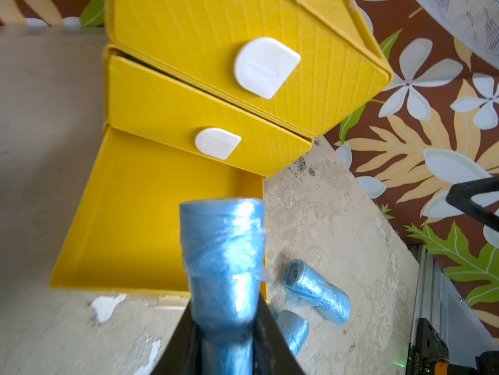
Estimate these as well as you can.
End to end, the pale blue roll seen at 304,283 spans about 10.7 cm.
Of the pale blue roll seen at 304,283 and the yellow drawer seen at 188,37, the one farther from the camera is the pale blue roll.
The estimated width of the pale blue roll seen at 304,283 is 3.8 cm.
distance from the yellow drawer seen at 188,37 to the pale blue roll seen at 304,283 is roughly 28.7 cm
